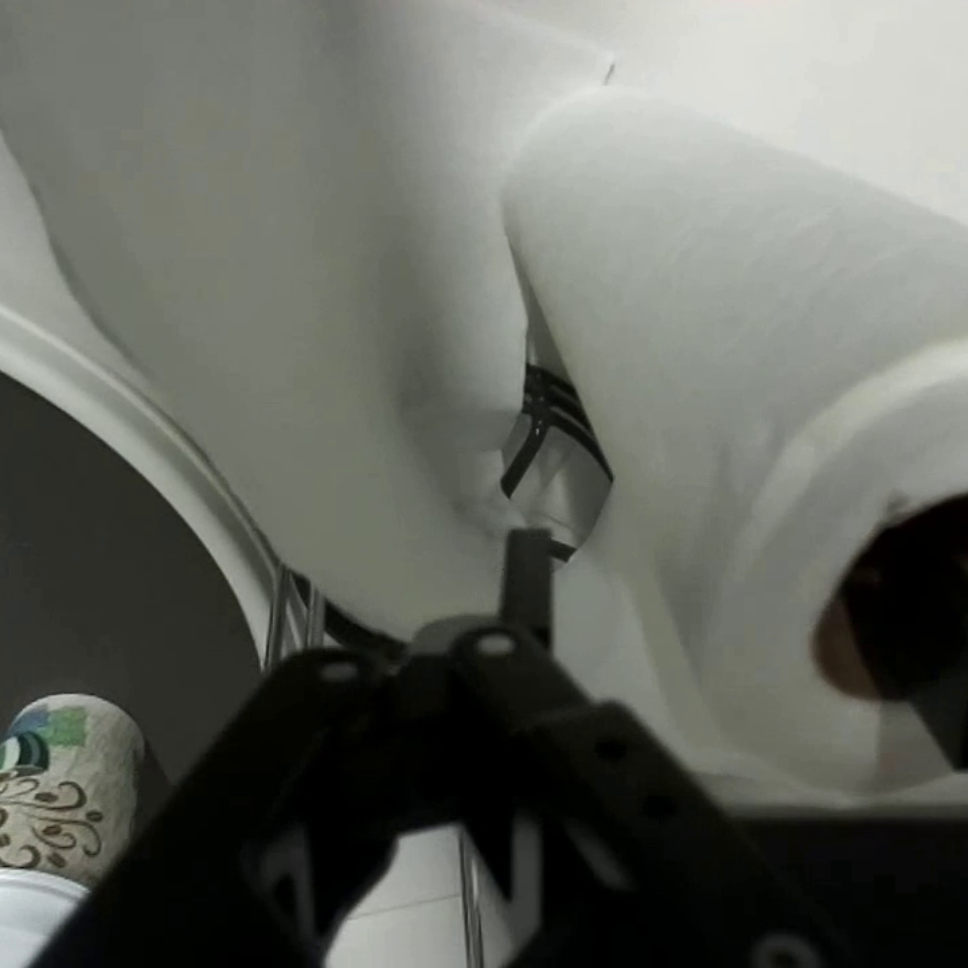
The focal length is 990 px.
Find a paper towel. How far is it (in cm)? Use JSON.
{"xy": [849, 367], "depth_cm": 14.0}
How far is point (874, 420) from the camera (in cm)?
13.5
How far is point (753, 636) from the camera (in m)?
0.155
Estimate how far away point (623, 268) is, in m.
0.222
